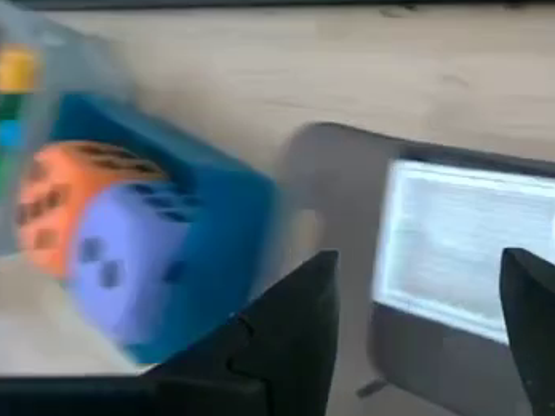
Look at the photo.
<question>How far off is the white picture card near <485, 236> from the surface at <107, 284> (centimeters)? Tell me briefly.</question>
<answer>roughly 22.0 centimetres</answer>
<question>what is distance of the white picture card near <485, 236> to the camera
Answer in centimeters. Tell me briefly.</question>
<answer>Maybe 19.7 centimetres.</answer>
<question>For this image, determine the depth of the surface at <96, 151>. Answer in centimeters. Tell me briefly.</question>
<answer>38.6 centimetres or so.</answer>
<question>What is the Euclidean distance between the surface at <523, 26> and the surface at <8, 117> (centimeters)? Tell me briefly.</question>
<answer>Estimated: 43.7 centimetres.</answer>
